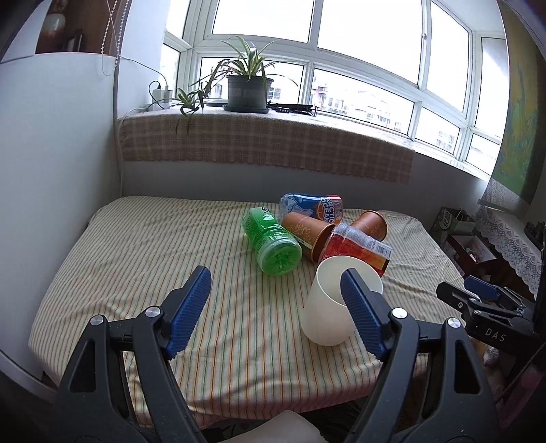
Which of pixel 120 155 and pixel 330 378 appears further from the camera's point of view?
pixel 120 155

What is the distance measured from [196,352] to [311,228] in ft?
0.798

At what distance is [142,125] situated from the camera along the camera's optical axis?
45.2 cm

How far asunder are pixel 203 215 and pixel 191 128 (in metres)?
0.242

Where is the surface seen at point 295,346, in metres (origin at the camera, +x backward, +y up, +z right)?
(-0.215, -0.155, 0.025)

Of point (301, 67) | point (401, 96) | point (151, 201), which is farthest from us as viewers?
point (401, 96)

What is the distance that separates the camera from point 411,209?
68.2 cm

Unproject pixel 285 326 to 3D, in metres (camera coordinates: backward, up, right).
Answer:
(-0.237, -0.139, 0.015)

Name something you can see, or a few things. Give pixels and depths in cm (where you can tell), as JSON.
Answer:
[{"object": "green bottle", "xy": [271, 242], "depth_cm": 28.5}, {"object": "white cup", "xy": [336, 300]}]

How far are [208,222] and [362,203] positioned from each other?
0.485 m

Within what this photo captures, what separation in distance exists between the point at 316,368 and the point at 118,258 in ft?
1.096

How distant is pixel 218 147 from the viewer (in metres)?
0.516

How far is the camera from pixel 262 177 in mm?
571

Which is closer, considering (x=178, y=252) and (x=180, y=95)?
(x=178, y=252)

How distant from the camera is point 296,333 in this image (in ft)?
0.760

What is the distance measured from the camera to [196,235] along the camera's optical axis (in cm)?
36.5

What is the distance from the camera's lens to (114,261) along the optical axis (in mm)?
267

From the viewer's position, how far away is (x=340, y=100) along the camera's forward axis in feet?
3.824
